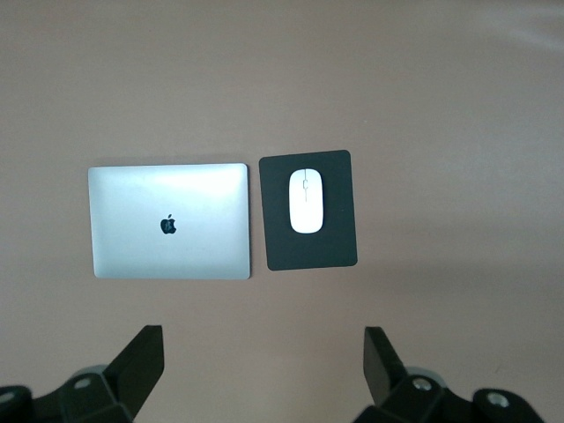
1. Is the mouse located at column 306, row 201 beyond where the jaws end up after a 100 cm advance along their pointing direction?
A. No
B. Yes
A.
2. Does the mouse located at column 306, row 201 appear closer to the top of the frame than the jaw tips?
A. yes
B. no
A.
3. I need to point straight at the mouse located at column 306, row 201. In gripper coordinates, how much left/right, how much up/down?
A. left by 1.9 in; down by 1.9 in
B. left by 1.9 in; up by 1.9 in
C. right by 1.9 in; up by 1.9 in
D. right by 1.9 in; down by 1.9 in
C.
